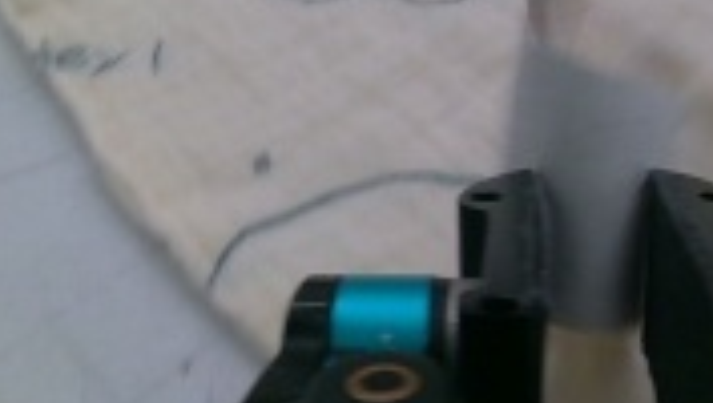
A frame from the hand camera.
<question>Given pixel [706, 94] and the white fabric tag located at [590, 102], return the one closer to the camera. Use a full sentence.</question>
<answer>Of the white fabric tag located at [590, 102] and pixel [706, 94], the one nearer the lens is the white fabric tag located at [590, 102].</answer>
